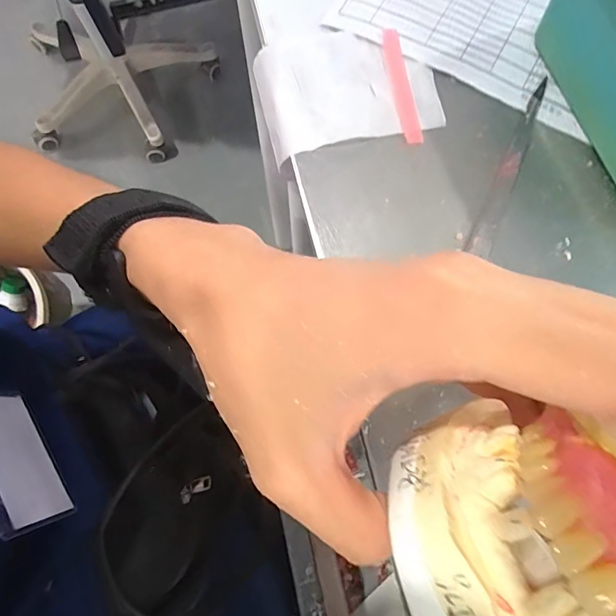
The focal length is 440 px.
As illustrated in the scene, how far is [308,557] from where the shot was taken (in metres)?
0.278

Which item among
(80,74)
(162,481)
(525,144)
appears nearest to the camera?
(525,144)

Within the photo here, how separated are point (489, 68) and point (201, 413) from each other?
350 millimetres

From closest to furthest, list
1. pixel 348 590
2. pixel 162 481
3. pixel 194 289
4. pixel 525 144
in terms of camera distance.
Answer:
pixel 194 289, pixel 525 144, pixel 348 590, pixel 162 481

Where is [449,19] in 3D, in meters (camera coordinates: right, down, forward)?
(0.084, -0.173, 0.261)

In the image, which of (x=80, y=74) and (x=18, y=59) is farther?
(x=18, y=59)

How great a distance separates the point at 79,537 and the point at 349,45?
407 millimetres

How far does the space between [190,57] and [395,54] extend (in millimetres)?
1129

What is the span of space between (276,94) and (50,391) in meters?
0.306

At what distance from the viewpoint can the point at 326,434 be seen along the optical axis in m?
0.117

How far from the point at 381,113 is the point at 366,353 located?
19.2 centimetres

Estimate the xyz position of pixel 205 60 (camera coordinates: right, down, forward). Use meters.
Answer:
(-0.280, -0.678, 1.198)

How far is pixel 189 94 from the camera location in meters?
1.282

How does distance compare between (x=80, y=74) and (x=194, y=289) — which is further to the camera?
(x=80, y=74)

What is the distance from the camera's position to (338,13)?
266 mm

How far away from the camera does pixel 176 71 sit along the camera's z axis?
3.976 ft

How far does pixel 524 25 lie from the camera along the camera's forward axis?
0.263m

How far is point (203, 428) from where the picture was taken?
412mm

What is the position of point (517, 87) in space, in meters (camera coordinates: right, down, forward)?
(0.120, -0.126, 0.249)

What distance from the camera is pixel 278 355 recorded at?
0.118m

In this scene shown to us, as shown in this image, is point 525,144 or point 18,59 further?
point 18,59

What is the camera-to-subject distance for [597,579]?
87 mm

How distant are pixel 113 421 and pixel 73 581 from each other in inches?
4.85
